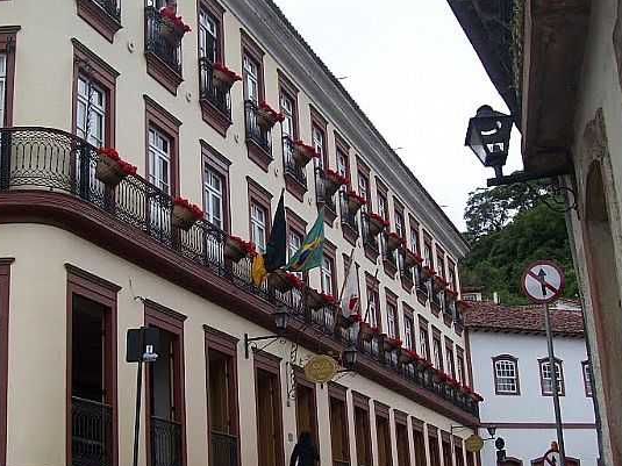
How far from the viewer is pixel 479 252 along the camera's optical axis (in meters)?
70.0

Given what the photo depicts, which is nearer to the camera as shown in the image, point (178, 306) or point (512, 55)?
point (512, 55)

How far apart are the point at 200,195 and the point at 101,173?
180 inches

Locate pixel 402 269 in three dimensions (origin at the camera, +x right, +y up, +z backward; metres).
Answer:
(3.13, -1.23, -38.41)

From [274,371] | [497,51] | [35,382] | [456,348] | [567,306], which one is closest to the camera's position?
[497,51]

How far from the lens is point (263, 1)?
87.0 feet

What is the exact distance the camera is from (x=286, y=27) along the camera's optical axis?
91.5 feet

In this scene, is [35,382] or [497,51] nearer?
[497,51]

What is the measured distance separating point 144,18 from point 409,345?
20.4m

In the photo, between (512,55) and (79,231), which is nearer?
(512,55)

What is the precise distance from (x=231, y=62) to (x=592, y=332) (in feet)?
55.9

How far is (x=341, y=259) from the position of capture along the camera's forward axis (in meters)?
31.5

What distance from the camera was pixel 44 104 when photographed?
57.0 ft

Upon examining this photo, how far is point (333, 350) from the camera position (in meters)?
28.6

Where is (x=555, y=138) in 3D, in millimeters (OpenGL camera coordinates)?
(1977, 761, -9210)

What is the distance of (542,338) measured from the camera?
50.2 m

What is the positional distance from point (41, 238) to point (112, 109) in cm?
358

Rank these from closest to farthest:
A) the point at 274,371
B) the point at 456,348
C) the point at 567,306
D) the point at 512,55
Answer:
the point at 512,55 < the point at 274,371 < the point at 456,348 < the point at 567,306

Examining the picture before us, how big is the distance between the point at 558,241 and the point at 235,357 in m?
40.3

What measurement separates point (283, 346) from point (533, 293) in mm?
12990

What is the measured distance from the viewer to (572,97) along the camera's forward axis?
8482 millimetres

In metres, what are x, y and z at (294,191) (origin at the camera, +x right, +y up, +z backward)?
(-0.41, 1.05, -28.34)

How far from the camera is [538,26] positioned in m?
7.32
